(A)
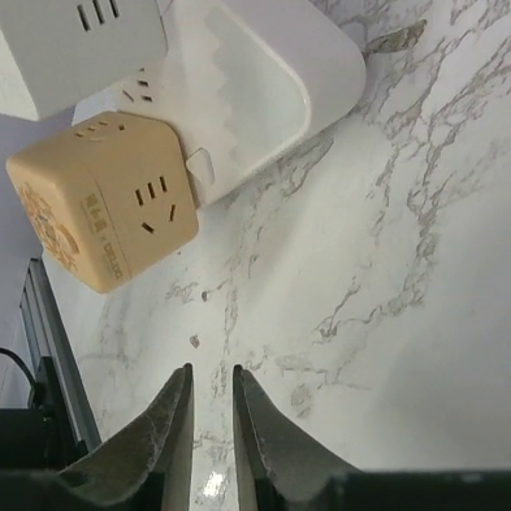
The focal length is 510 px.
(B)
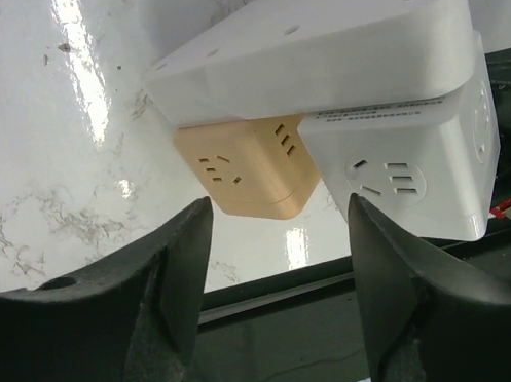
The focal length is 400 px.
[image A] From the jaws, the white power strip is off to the left as seen in the photo.
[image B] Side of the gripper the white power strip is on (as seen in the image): right
